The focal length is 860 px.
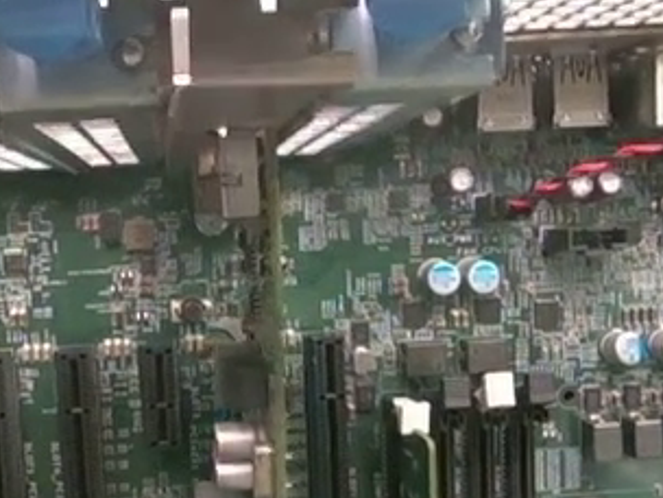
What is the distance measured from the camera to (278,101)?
117mm

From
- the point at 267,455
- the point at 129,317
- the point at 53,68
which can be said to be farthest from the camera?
the point at 129,317

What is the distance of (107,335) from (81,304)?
10 mm

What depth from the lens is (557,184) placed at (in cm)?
19.7

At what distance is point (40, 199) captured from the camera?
0.205 m

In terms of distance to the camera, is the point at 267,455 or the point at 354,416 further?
the point at 354,416

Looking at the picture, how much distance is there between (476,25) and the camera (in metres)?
0.108

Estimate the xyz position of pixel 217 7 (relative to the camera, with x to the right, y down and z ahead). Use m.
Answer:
(-0.014, -0.029, 0.103)

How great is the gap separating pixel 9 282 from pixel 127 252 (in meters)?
0.030

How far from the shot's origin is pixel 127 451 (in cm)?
21.1

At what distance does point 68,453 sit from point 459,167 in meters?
0.118

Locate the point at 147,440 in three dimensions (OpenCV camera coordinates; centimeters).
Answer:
(-4.6, 4.8, 21.0)

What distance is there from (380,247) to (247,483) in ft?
0.272

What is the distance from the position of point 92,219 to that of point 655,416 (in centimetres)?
15.2

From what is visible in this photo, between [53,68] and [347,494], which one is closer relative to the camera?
[53,68]

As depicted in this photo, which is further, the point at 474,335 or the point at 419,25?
the point at 474,335

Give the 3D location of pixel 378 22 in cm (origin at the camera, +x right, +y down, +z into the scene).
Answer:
(0.5, -2.5, 10.0)

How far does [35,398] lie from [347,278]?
0.084m

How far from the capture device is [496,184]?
0.223 meters

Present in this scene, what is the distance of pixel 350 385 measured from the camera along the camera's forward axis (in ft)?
0.721

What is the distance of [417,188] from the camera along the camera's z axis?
0.727ft

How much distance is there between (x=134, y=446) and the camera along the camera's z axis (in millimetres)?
211

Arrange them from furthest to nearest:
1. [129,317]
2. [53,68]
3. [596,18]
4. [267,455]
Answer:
[129,317] > [596,18] > [267,455] > [53,68]
